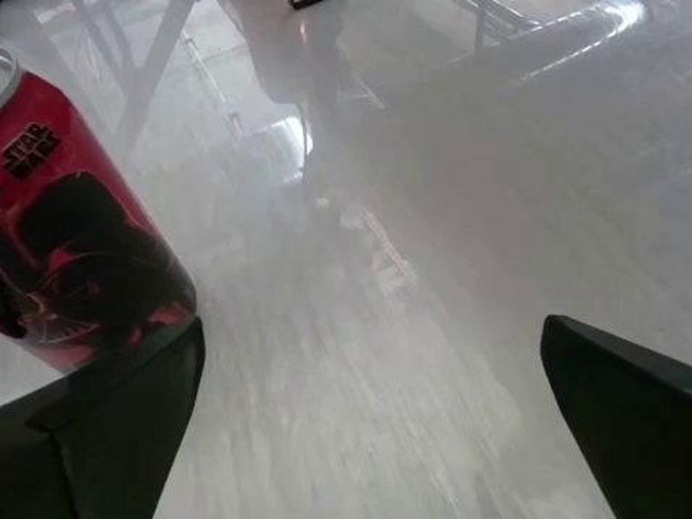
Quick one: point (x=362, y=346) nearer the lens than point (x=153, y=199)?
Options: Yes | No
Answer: Yes
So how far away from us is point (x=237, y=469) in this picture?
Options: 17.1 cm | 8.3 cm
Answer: 17.1 cm
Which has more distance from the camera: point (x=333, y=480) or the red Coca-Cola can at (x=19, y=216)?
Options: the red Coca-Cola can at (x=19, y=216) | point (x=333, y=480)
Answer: point (x=333, y=480)
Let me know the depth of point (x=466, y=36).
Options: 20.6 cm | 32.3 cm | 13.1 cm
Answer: 32.3 cm
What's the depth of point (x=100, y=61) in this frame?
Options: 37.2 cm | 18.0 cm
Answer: 37.2 cm
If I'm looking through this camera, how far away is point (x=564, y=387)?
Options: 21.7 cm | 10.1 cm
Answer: 10.1 cm
